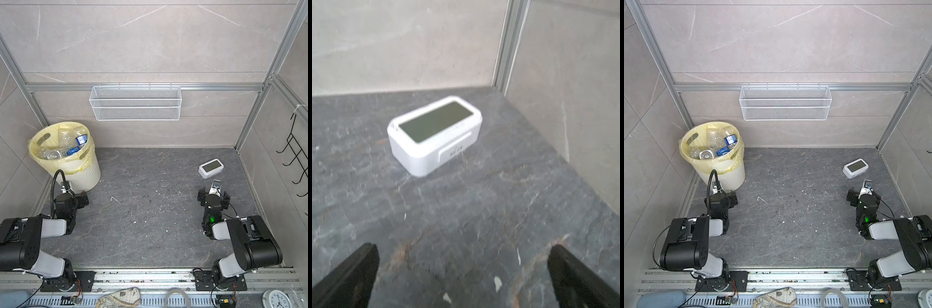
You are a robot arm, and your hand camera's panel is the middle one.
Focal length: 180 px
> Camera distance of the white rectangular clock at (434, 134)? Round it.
9 in.
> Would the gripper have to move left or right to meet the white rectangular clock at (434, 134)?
Left.
